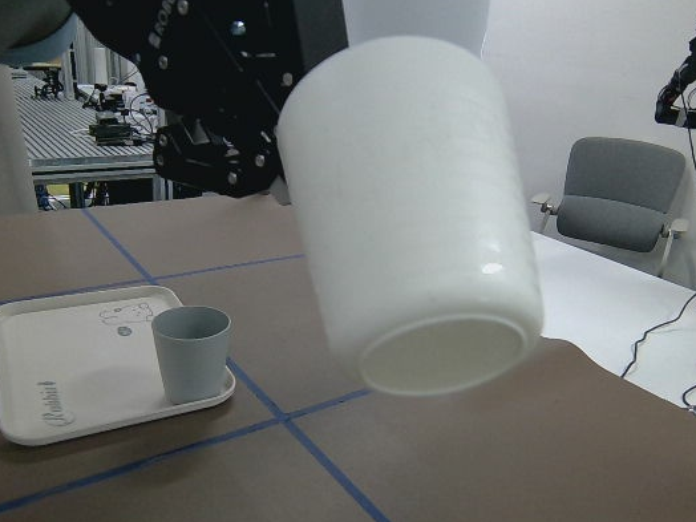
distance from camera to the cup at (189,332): 641 mm
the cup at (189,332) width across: 67 mm
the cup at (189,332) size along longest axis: 95 mm
